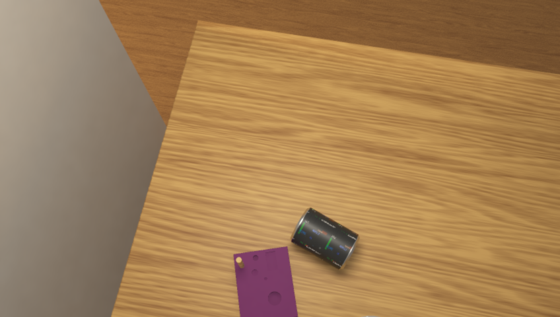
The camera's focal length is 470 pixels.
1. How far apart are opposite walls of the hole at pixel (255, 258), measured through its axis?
0.011 m
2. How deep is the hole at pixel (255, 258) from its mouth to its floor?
0.006 m
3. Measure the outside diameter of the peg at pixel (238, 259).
0.009 m
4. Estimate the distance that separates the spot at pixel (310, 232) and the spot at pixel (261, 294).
0.148 m
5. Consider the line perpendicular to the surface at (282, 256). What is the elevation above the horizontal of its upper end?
90 deg
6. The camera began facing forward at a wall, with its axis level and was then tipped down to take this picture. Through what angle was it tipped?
69 deg
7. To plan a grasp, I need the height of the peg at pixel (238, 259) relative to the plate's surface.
0.067 m
